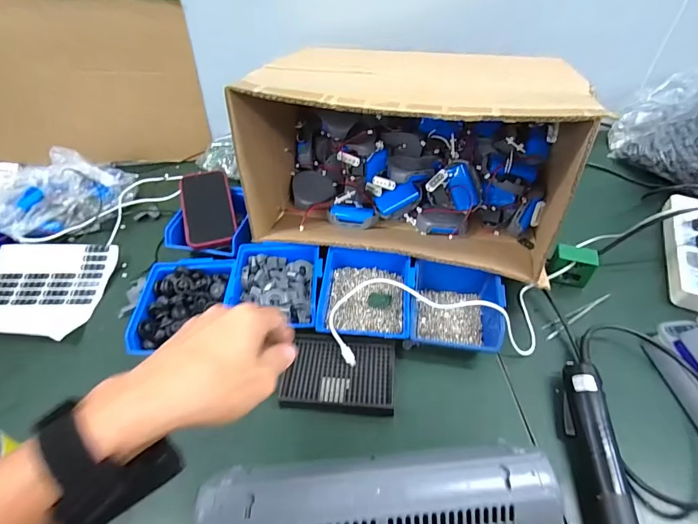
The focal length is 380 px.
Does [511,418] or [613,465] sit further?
[511,418]

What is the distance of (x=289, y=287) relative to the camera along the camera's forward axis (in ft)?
1.787

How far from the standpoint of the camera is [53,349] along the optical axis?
52.4 centimetres

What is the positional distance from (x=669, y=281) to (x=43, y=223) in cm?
100.6

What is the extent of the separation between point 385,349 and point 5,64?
0.828 meters

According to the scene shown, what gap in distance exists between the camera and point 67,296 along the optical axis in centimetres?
59.6

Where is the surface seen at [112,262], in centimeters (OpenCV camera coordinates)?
(-38.3, 0.1, 61.8)

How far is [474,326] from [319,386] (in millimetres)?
221

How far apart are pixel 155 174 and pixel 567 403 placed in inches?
33.36

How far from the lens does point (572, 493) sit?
39.9cm

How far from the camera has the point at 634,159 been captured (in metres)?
0.753

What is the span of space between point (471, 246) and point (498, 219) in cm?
8.8

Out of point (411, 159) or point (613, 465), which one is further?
point (411, 159)

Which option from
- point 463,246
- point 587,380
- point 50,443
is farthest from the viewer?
point 463,246

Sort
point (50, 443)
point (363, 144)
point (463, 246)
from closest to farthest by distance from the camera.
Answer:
1. point (50, 443)
2. point (463, 246)
3. point (363, 144)

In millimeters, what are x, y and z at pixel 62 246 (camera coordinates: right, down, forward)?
(-514, -28, 687)

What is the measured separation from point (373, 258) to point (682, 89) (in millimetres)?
783

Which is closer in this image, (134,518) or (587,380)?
(134,518)

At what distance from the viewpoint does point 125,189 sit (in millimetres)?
739

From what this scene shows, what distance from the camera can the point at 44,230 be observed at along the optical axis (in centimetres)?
65.7

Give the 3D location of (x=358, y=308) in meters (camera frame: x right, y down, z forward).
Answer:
(0.013, 0.065, 0.528)

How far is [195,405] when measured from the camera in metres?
0.237

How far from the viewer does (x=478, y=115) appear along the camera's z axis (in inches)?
15.42
